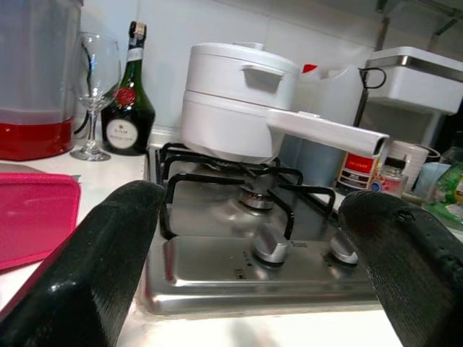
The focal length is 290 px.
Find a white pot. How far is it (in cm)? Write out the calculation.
Pixel: (247, 74)
Edge pixels: (189, 60), (296, 82)
Size in the image = sqrt((296 - 189)^2 + (82 - 60)^2) = 109 px
True size ≈ 17.8 cm
Depth = focal length * true size / size in the image = 290 * 17.8 / 109 = 47.4 cm
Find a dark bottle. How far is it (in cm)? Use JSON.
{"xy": [127, 119], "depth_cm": 53.8}
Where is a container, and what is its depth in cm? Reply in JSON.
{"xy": [425, 79], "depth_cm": 69.2}
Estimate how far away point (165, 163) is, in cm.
44.3
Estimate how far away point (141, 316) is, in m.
0.19
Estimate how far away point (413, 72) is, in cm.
67.8
